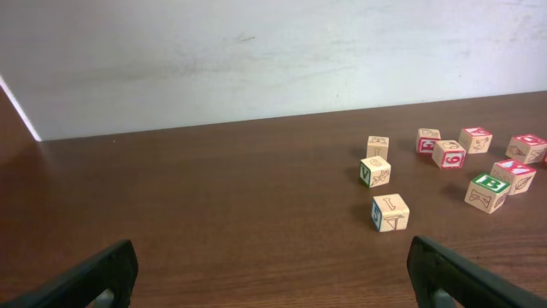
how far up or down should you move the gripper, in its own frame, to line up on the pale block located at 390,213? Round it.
down 5 in
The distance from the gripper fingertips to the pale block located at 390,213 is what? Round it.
10 in
